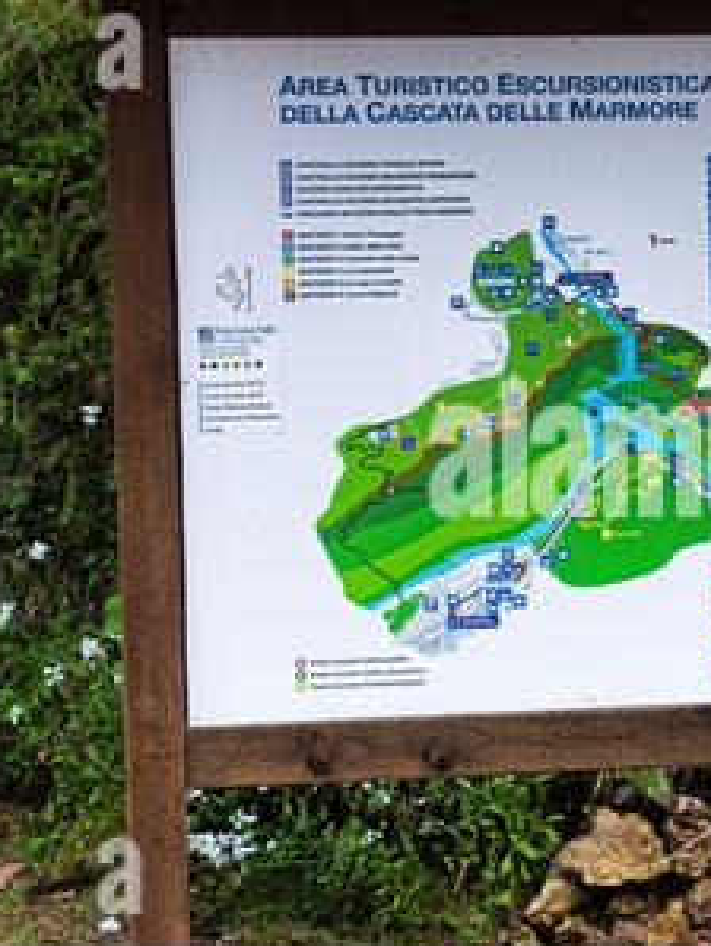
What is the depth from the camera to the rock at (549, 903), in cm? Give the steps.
Edge pixels: (572, 880), (535, 931)
Actual size across the view ≈ 17.3 cm
Size in pixels = √((572 - 535)² + (931 - 880)²) = 63 px
Focal length ≈ 1660 px
Depth = focal length × actual size / size in pixels = 1660 × 17.3 / 63 = 455.8 cm
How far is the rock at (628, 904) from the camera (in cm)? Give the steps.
Edge pixels: (607, 906), (654, 906)
Actual size across the view ≈ 13.2 cm
Size in pixels = 654 - 607 = 47 px
Depth = focal length × actual size / size in pixels = 1660 × 13.2 / 47 = 466.2 cm
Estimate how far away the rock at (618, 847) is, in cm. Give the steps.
Edge pixels: (554, 861), (669, 861)
Actual size across the view ≈ 32.6 cm
Size in pixels = 669 - 554 = 115 px
Depth = focal length × actual size / size in pixels = 1660 × 32.6 / 115 = 470.6 cm
